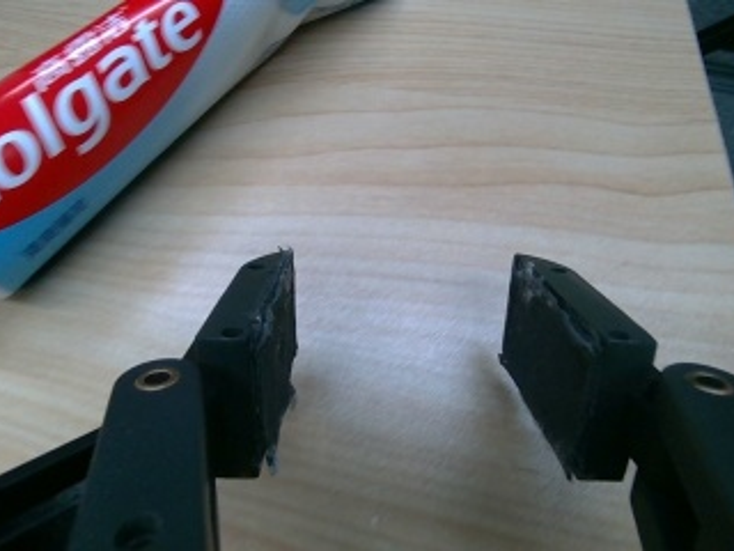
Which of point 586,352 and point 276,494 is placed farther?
point 276,494

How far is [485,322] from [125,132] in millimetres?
98

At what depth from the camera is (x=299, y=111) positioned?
0.157 m

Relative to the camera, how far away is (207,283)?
0.127 metres

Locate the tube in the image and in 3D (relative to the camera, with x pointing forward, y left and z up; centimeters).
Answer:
[49, 138], at (10.6, 6.9, 2.9)

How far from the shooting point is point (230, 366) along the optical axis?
6.9 centimetres

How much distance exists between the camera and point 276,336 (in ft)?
0.269

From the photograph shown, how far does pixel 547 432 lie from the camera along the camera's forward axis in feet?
0.270

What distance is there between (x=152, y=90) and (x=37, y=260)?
4.9cm

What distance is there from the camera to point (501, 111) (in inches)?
6.13

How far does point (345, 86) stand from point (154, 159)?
6.4 centimetres

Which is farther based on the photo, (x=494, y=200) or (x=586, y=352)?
(x=494, y=200)

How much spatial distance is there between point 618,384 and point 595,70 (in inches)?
5.24

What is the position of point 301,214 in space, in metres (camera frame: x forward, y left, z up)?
(0.137, 0.018, 0.017)

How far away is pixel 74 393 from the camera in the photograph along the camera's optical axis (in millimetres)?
113

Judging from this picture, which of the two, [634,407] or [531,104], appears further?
[531,104]

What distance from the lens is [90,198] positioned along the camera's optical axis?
4.70 inches

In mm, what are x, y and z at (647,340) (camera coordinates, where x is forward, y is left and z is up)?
(68, -38, -9)
